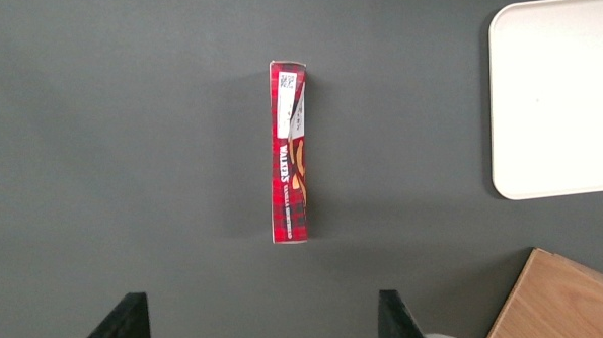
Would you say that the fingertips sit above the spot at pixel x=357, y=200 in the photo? No.
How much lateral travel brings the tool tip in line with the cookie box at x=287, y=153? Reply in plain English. The lateral offset of the cookie box at x=287, y=153 from the gripper fingertips is 0.011 m to the right.
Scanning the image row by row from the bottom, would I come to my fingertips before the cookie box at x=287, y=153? Yes.
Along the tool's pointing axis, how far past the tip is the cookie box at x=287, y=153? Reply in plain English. Counting only the direction the gripper points, the cookie box at x=287, y=153 is ahead of the jaw tips by 0.290 m.
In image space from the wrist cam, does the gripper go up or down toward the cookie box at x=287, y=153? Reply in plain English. Seen from the hand camera, aiming at the cookie box at x=287, y=153 calls for a shift up.
